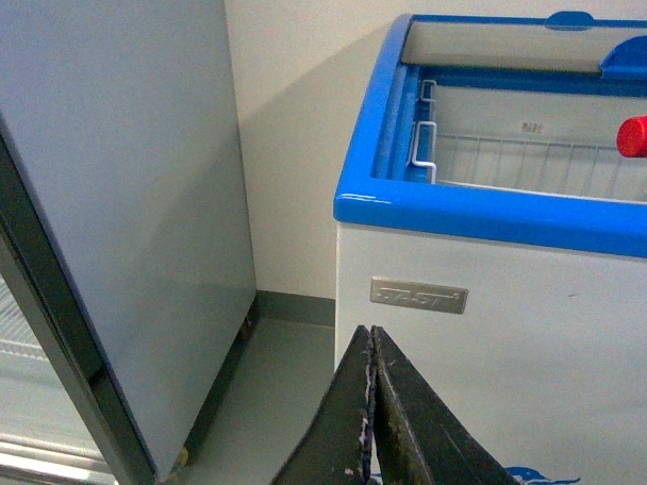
(1) Which is further into the scene, pixel <15, 117> or the fridge at <500, 210>? Reply in plain English. If it isn't there, say "N/A".
Solution: Pixel <15, 117>, by depth.
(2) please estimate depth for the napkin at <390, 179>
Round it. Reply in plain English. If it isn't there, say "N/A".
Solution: N/A
(3) Distance, pixel <13, 19> to pixel <585, 266>? Round it. Reply in plain English.
Solution: The distance is about 0.51 metres.
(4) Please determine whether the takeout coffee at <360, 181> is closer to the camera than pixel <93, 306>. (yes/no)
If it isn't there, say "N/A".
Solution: N/A
(5) So how far away from us is pixel <83, 399> in this picture? Round it. Reply in plain English.
Solution: Looks like 0.55 metres.
